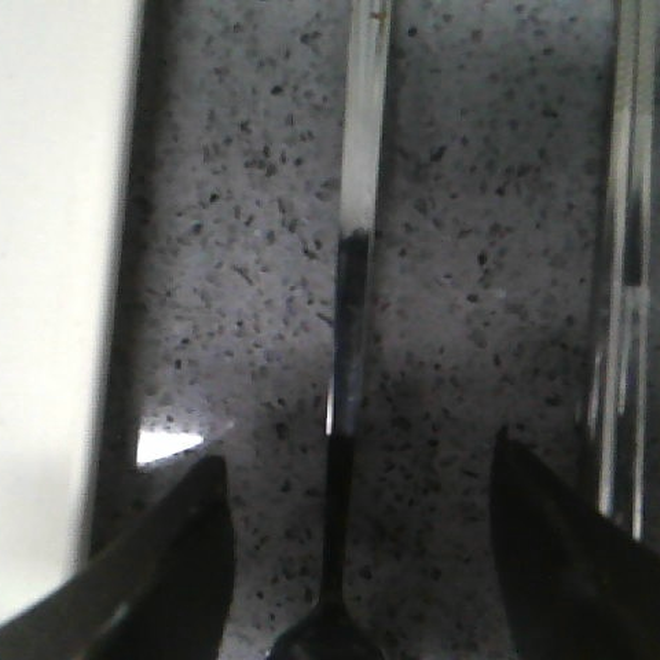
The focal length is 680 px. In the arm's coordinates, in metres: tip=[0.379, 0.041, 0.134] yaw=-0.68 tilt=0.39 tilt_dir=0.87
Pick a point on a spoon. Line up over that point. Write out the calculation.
Spoon: pixel (327, 633)
Going straight down, the gripper lands at: (364, 474)
Offset right in the image ≈ -0.008 m
Offset up in the image ≈ -0.027 m
Image right, in the arm's axes = (cos(yaw), sin(yaw)) = (cos(-0.68), sin(-0.68)) = (0.778, -0.629)
Image up, in the arm's axes = (-sin(yaw), cos(yaw)) = (0.629, 0.778)
Move = offset right · image right + offset up · image up = -0.008 · (0.778, -0.629) + (-0.027) · (0.629, 0.778) = (-0.023, -0.016) m
Goal = tip + move = (0.379, 0.041) + (-0.023, -0.016) = (0.356, 0.025) m
Length of the move = √((-0.023)² + (-0.016)²) = 0.028 m
Lined up to begin with (within 0.02 m)? 0.028 ≥ 0.02, so no
